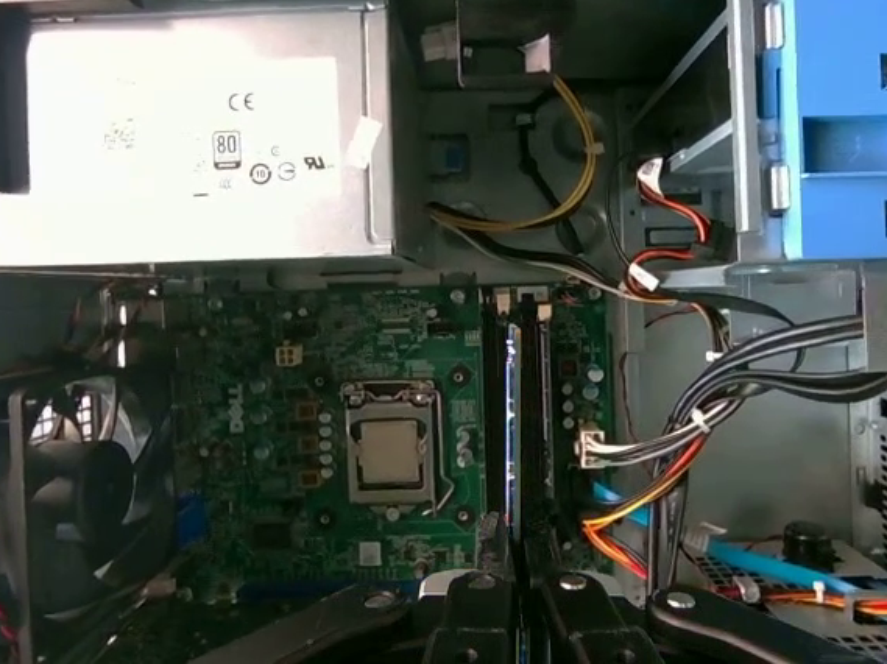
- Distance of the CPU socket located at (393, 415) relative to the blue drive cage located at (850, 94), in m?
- roughly 0.248m
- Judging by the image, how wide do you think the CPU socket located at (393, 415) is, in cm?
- roughly 4.8cm
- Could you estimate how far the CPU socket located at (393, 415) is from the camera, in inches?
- roughly 13.0in
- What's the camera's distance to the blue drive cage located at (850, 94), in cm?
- roughly 17.6cm
